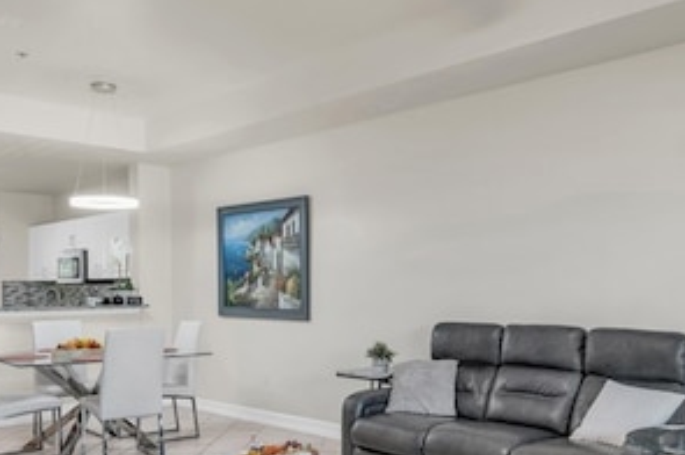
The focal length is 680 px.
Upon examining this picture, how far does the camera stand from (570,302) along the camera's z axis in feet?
13.0

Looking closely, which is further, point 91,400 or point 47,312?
point 47,312

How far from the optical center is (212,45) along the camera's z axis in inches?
187

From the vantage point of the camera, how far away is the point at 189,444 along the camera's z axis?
17.3 ft

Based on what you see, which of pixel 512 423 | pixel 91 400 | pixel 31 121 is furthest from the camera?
pixel 31 121

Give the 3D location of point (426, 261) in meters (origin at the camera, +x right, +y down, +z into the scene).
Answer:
(0.61, 0.25, 4.77)

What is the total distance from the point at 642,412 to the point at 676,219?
1.11 meters

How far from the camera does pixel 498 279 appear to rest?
14.2 feet

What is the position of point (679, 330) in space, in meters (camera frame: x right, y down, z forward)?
(1.84, 0.56, 3.47)

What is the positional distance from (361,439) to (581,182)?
2009mm

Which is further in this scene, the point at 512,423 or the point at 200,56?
the point at 200,56

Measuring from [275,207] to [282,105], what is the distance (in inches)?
42.3

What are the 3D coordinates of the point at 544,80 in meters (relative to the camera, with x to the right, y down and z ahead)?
(1.27, -0.90, 4.21)

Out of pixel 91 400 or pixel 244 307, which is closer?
pixel 91 400

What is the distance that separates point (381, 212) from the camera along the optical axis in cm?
513

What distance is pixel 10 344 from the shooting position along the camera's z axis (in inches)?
252

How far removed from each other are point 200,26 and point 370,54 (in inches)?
41.9

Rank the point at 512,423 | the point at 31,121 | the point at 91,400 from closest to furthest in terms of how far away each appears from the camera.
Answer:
the point at 512,423 < the point at 91,400 < the point at 31,121

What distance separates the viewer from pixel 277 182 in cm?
608

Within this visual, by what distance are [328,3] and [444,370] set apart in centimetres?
224

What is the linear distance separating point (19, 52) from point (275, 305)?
2637 millimetres

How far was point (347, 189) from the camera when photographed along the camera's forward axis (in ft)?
17.8

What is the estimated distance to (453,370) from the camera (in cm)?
403
